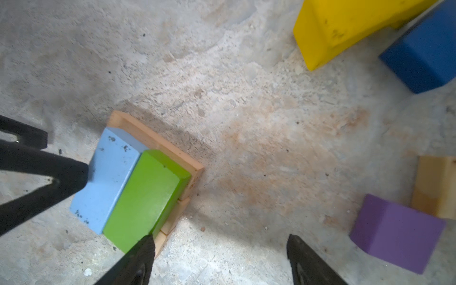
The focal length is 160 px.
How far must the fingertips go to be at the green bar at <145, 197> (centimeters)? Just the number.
5.1
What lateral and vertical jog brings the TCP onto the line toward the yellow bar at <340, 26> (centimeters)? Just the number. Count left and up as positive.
(-5.8, 10.4)
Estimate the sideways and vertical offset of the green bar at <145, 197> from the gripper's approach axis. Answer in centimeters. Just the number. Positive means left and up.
(4.3, 2.3)
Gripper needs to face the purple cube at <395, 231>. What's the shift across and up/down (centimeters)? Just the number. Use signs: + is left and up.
(-9.5, 1.5)
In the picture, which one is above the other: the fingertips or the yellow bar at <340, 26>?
the yellow bar at <340, 26>
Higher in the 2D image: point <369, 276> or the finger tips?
the finger tips
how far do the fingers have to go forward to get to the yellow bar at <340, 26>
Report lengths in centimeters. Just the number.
2.9
